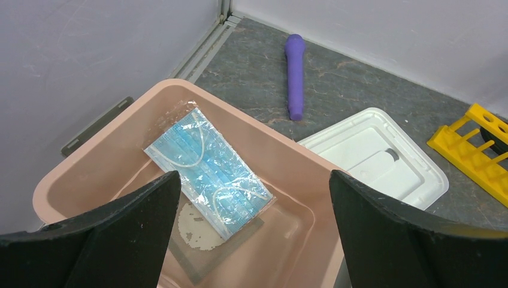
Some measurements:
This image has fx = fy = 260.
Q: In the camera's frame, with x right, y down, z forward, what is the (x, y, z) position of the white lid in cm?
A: 21.6, -0.1, 52.5
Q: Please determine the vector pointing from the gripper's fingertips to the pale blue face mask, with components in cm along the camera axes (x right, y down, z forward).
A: -4.0, 5.3, 22.2
